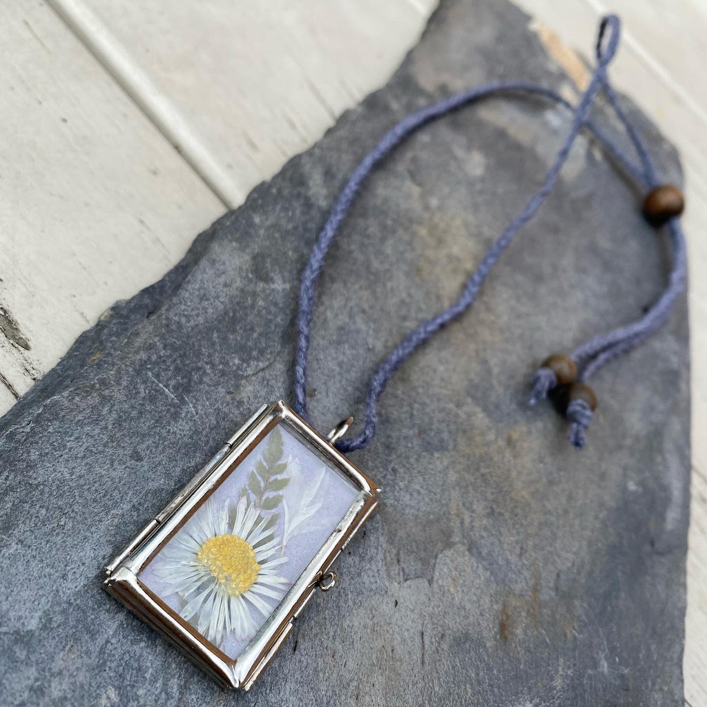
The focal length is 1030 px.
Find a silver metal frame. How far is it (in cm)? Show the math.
Location: (182, 512)
Opposite edges: (170, 638), (348, 421)
Span in pixels = sqrt((348 - 170)**2 + (638 - 421)**2) = 281 px
True span ~ 4.4 cm
Distance from the camera = focal length * true span / span in pixels = 1030 * 4.4 / 281 = 16.1 cm
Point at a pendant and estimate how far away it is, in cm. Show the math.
Location: (246, 545)
Opposite edges: (170, 638), (350, 420)
Span in pixels = sqrt((350 - 170)**2 + (638 - 420)**2) = 283 px
True span ~ 4.5 cm
Distance from the camera = focal length * true span / span in pixels = 1030 * 4.5 / 283 = 16.4 cm
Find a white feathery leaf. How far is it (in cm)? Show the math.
Location: (302, 501)
Opposite edges: (284, 551), (298, 460)
Span in pixels = sqrt((298 - 284)**2 + (551 - 460)**2) = 92 px
True span ~ 1.5 cm
Distance from the camera = focal length * true span / span in pixels = 1030 * 1.5 / 92 = 16.8 cm
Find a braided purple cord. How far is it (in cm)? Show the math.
Location: (492, 252)
Opposite edges: (297, 411), (619, 22)
Span in pixels = sqrt((619 - 297)**2 + (411 - 22)**2) = 505 px
True span ~ 10.0 cm
Distance from the camera = focal length * true span / span in pixels = 1030 * 10.0 / 505 = 20.4 cm
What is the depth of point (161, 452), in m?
0.168
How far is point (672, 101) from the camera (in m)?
0.278
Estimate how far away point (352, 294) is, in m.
0.196
